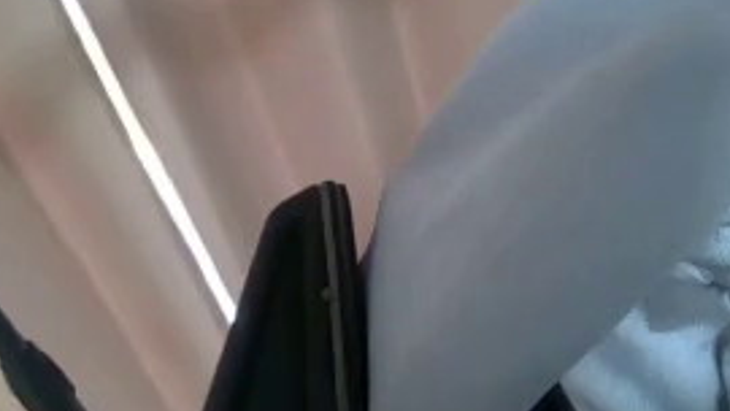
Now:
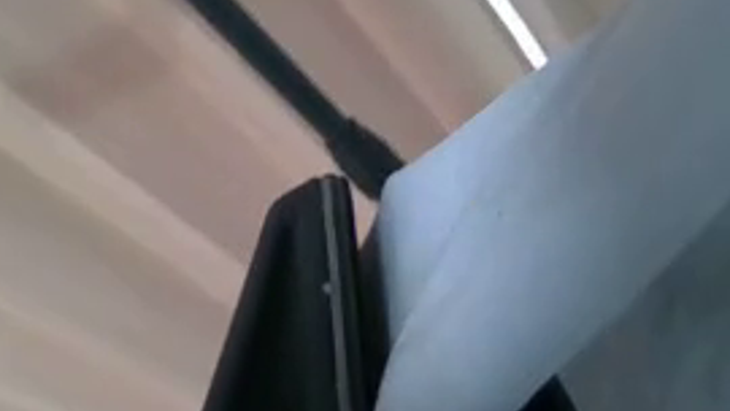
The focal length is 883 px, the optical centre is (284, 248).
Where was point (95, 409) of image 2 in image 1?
out of view
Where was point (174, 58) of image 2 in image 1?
out of view
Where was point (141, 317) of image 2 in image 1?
out of view
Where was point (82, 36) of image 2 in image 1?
out of view
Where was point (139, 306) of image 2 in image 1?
out of view
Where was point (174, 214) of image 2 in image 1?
out of view
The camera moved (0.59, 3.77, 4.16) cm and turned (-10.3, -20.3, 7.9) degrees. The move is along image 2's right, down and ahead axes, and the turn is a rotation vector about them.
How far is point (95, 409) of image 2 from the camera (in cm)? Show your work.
Same point in image 1: out of view, so can't triangulate
Depth by eye ≈ 117.1 cm
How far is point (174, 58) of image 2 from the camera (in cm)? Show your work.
Same point in image 1: out of view, so can't triangulate
Depth by eye ≈ 76.0 cm
